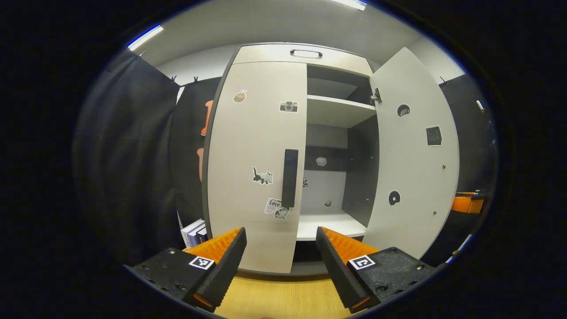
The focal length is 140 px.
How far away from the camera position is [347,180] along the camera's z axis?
2.039 feet

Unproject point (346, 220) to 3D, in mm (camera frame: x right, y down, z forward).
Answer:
(260, 271, 488)

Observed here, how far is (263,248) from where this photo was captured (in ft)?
1.146

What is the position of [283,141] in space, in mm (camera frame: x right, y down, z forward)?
(2, -55, 348)

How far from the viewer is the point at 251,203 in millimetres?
347

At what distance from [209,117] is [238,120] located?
9.1cm

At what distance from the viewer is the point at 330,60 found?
0.356 m

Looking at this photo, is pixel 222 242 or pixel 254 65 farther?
pixel 254 65

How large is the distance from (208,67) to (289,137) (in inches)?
47.98

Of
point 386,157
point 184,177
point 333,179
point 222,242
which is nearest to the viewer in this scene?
point 222,242

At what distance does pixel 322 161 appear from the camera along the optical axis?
649 mm

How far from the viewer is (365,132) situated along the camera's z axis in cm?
46.4

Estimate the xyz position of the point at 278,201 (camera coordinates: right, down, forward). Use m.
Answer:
(-0.009, 0.115, 0.347)

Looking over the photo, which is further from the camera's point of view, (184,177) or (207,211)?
(184,177)

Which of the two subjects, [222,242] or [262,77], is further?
[262,77]

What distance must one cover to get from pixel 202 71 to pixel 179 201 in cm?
125.1

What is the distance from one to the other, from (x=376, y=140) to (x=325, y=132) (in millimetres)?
288

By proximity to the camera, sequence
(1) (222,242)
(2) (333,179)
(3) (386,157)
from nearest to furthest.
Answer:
(1) (222,242)
(3) (386,157)
(2) (333,179)

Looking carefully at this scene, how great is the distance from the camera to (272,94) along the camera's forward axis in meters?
0.352

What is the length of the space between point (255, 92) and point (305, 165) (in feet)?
1.399

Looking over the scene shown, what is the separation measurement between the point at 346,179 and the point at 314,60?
59.8 centimetres

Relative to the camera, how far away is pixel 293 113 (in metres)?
0.349

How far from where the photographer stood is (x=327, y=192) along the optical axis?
652mm
